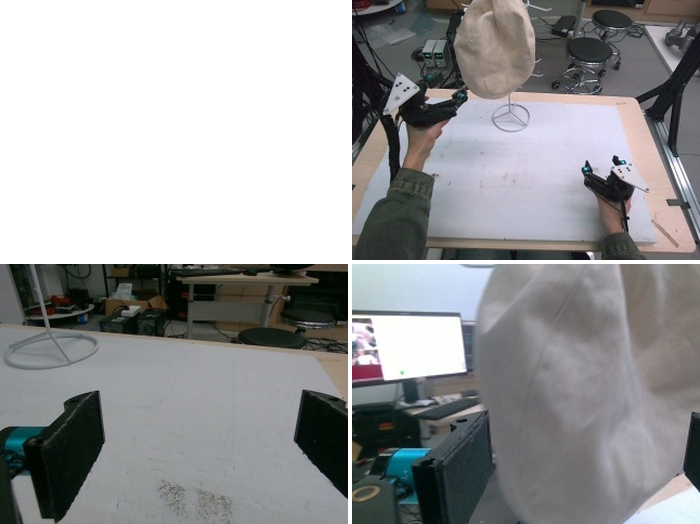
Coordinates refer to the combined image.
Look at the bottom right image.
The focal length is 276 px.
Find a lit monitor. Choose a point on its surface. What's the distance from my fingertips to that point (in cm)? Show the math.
Where the fingertips would meet: at (585, 433), depth ≈ 11.4 cm
Lit monitor: at (398, 345), depth ≈ 146.3 cm
Ahead = object depth - fingertip depth = 146.3 - 11.4 = 134.9 cm
Right of the fingertips ≈ -89.0 cm
Down from the fingertips ≈ -38.4 cm
Straight-line distance = √(ahead² + right² + down²) = √(134.9² + (-89.0)² + (-38.4)²) = 166.1 cm
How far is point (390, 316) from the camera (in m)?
1.418
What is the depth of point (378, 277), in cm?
239.6
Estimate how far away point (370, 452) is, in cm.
238.7
